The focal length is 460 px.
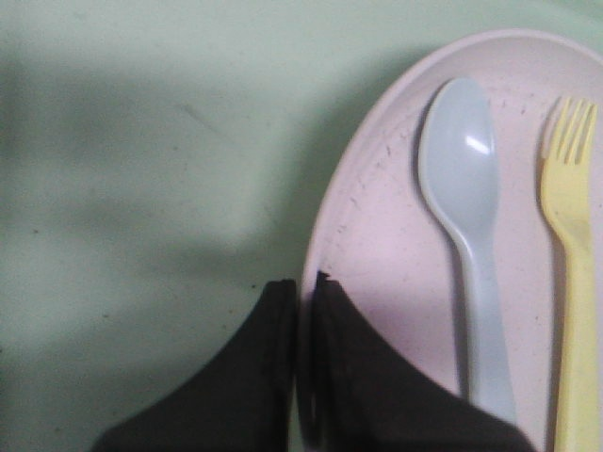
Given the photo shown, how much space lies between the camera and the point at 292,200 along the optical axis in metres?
0.15

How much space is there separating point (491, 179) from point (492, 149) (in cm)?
1.1

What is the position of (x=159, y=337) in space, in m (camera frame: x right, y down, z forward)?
(-0.038, 0.036, 0.125)

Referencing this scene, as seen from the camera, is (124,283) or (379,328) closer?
(124,283)

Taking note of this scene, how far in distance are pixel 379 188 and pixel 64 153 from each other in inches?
3.75

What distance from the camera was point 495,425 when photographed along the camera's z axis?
60 mm

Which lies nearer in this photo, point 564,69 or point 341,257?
point 341,257

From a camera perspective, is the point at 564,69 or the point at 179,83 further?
the point at 564,69

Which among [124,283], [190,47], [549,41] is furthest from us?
[549,41]

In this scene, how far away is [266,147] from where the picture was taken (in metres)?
0.15

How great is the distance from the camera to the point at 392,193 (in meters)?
0.16

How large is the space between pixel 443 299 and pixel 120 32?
13.7 centimetres

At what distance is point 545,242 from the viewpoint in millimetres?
196

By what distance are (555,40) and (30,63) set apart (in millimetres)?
167

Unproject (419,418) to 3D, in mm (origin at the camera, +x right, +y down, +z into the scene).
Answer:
(16, 28, 61)

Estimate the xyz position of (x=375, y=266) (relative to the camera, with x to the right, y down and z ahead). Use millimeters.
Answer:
(24, 20, 153)

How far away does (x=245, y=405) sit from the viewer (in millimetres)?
65

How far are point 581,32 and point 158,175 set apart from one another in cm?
22.9

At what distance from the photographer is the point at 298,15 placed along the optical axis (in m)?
0.16

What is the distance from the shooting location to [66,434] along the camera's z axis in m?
0.11

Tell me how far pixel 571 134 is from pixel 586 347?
8.8 centimetres

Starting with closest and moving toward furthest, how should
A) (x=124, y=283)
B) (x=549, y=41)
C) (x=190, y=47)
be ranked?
(x=124, y=283), (x=190, y=47), (x=549, y=41)

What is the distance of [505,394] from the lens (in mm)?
171
